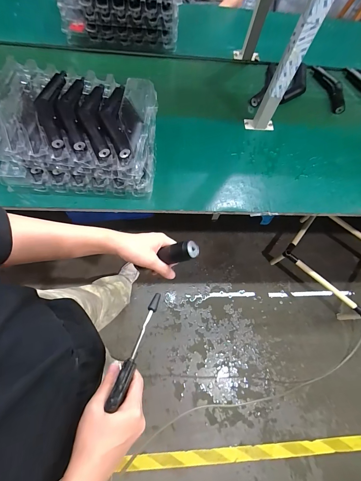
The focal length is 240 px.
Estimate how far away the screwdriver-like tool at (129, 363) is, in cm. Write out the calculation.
Edge pixels: (160, 294), (108, 413)
Real span across the view ≈ 18.9 cm
Apparent span = sqrt((160 - 108)^2 + (413 - 294)^2) = 130 px
Distance from the camera = focal length * real span / apparent span = 240 * 18.9 / 130 = 34.9 cm
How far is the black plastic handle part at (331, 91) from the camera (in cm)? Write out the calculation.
Edge pixels: (316, 66), (341, 113)
Real span across the view ≈ 20.1 cm
Apparent span = sqrt((341 - 316)^2 + (113 - 66)^2) = 53 px
Distance from the camera = focal length * real span / apparent span = 240 * 20.1 / 53 = 91.0 cm
